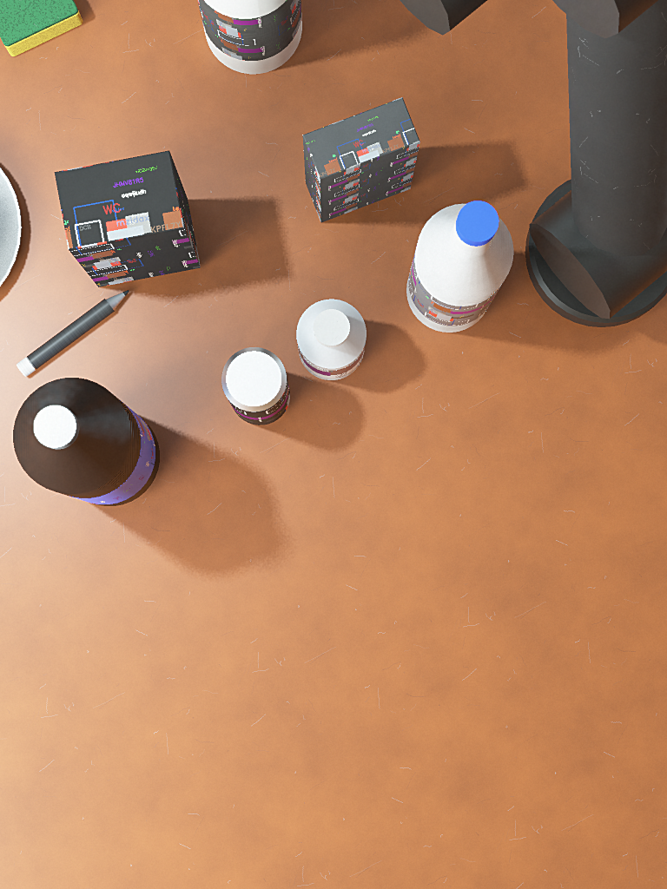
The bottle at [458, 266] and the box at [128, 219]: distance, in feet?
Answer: 0.9 feet.
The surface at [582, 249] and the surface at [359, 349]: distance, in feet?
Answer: 0.7 feet.
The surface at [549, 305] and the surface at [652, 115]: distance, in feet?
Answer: 1.3 feet.
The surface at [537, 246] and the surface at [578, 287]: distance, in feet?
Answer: 0.2 feet.
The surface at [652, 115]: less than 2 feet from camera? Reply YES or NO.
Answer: NO.
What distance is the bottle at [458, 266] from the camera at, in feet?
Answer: 4.3 feet.
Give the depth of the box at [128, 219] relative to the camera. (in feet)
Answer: 4.5 feet.
